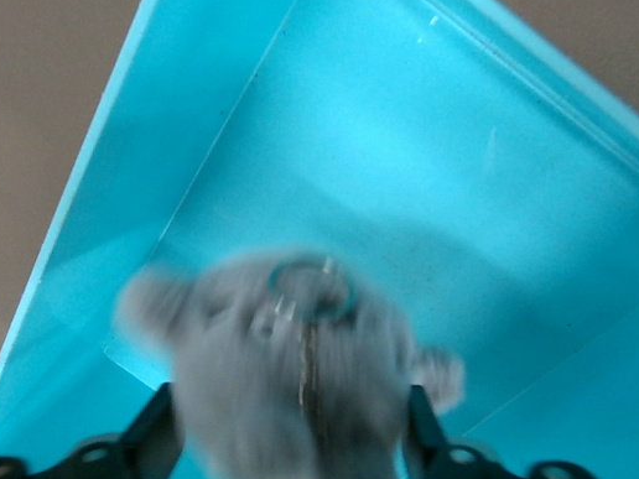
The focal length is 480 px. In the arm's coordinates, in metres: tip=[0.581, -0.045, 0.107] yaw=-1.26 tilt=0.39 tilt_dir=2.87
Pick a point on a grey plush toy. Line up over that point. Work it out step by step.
Grey plush toy: at (287, 401)
Going straight down, the gripper lands at: (292, 420)
Gap right in the image ≈ 0.003 m
Gap up in the image ≈ 0.018 m
Image right, in the arm's axes = (cos(yaw), sin(yaw)) = (cos(-1.26), sin(-1.26)) = (0.306, -0.952)
Image up, in the arm's axes = (-sin(yaw), cos(yaw)) = (0.952, 0.306)
Move = gap right × image right + gap up × image up = 0.003 × (0.306, -0.952) + 0.018 × (0.952, 0.306) = (0.018, 0.003) m
New position = tip + move = (0.581, -0.045) + (0.018, 0.003) = (0.599, -0.042) m
Distance to move = √(0.018² + 0.003²) = 0.018 m
Lined up already (within 0.02 m)? 0.018 < 0.02, so yes
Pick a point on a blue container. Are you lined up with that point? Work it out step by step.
Blue container: at (109, 173)
Going straight down, the gripper lands at: (292, 420)
Gap right in the image ≈ -0.071 m
Gap up in the image ≈ 0.077 m
Image right, in the arm's axes = (cos(yaw), sin(yaw)) = (cos(-1.26), sin(-1.26)) = (0.306, -0.952)
Image up, in the arm's axes = (-sin(yaw), cos(yaw)) = (0.952, 0.306)
Move = gap right × image right + gap up × image up = -0.071 × (0.306, -0.952) + 0.077 × (0.952, 0.306) = (0.052, 0.091) m
New position = tip + move = (0.581, -0.045) + (0.052, 0.091) = (0.633, 0.046) m
Distance to move = √(0.052² + 0.091²) = 0.105 m
Lined up (within 0.02 m)? 0.105 ≥ 0.02, so no
